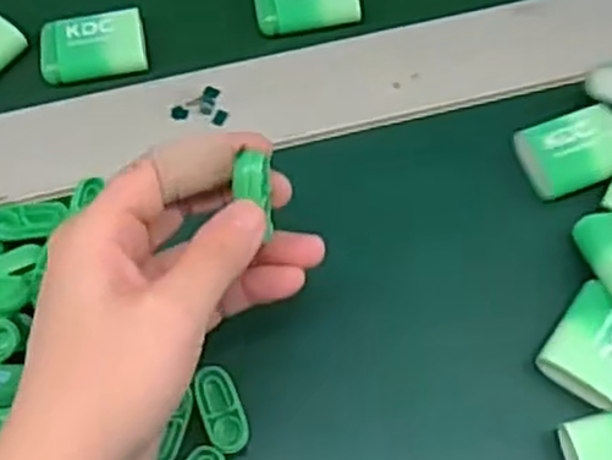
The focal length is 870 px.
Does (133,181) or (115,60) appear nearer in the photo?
(133,181)

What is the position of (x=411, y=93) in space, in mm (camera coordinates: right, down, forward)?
(50, -65, 416)

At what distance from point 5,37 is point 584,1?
28.7cm

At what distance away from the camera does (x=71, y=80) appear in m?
0.420

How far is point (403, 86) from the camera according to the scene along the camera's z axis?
0.418 meters

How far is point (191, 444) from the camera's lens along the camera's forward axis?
341 mm

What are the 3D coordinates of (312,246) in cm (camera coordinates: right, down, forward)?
(0.2, 0.6, 31.0)

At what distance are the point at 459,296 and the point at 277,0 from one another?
0.560 feet

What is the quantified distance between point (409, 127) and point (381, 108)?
1.7cm

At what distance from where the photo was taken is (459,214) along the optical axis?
397 millimetres

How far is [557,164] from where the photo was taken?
380mm

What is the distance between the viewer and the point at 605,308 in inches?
13.90

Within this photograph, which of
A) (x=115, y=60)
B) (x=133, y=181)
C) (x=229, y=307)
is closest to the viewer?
(x=133, y=181)

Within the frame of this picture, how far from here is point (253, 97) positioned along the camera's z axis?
16.36 inches

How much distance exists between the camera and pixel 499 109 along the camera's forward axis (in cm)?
40.6

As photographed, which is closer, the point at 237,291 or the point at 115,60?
the point at 237,291

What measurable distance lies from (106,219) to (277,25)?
0.630 ft

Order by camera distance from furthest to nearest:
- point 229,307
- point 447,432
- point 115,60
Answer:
point 115,60 → point 447,432 → point 229,307

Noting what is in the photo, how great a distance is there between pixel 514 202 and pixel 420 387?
9.3 centimetres

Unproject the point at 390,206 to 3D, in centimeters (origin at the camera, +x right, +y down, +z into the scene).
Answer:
(3.9, -1.1, 40.2)

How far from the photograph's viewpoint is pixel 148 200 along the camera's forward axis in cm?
28.9

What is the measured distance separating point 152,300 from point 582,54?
256mm

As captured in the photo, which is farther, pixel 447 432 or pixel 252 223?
pixel 447 432
